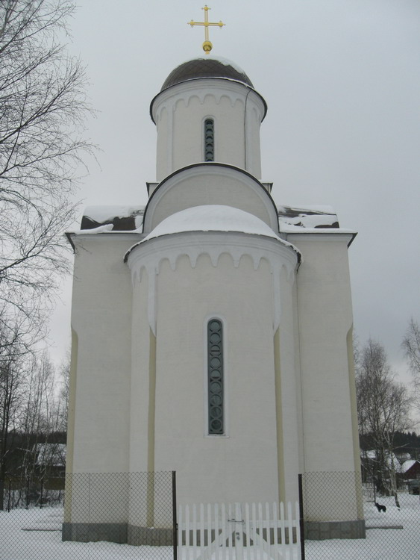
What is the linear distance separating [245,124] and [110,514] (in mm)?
11026

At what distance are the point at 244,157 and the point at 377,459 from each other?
21.0 metres

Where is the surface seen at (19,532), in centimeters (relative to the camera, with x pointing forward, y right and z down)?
(1399, -462, 609)

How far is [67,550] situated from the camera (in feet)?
36.9

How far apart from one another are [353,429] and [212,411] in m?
3.75

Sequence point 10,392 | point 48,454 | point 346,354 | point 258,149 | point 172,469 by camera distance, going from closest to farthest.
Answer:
point 172,469 → point 346,354 → point 258,149 → point 10,392 → point 48,454

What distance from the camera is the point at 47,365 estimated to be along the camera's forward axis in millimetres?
34469

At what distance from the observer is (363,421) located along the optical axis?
3075 centimetres

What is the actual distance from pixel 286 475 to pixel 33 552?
16.6 ft

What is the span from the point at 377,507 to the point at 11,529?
37.6 ft

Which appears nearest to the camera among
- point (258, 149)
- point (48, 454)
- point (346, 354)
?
point (346, 354)

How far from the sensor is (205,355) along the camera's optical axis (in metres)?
11.7

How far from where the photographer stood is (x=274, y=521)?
866cm

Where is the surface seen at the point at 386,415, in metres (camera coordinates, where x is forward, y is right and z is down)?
(27.83, 8.46, 6.51)

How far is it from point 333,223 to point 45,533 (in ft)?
33.9

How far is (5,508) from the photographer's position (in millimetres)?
23828

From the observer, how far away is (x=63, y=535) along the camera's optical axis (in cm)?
1245

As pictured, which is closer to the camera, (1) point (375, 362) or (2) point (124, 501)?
(2) point (124, 501)

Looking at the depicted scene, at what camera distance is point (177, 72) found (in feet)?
56.7

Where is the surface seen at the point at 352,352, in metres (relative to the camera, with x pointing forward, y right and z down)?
(13.90, 3.42, 1.73)

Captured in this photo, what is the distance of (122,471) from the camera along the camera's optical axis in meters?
12.7

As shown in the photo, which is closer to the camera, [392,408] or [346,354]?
[346,354]

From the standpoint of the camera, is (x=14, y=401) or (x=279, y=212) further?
(x=14, y=401)
